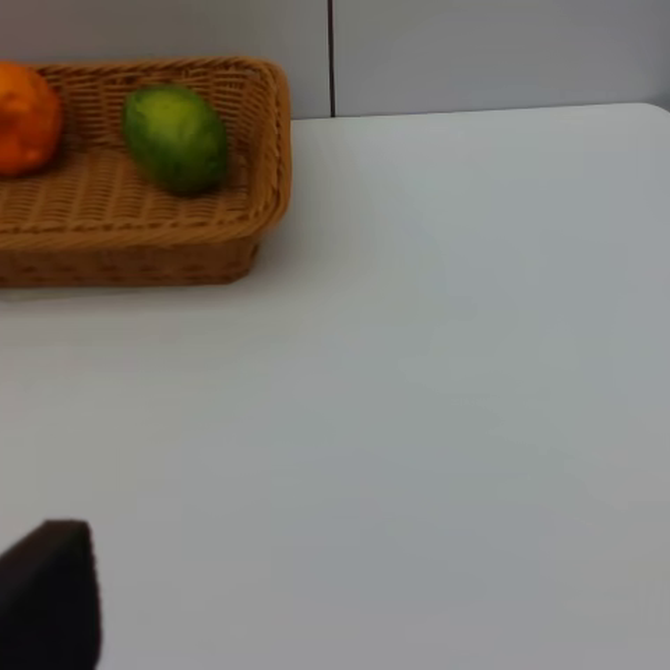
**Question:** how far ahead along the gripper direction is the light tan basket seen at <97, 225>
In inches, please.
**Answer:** Something like 14.5in.

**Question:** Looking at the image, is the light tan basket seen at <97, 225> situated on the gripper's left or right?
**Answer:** From what I can see, left.

